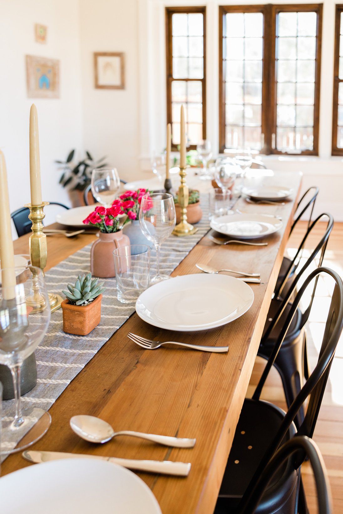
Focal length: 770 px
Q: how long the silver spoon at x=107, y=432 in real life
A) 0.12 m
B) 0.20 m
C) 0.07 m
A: B
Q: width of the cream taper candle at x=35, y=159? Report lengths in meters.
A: 0.02 m
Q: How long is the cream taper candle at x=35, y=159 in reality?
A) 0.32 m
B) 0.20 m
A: B
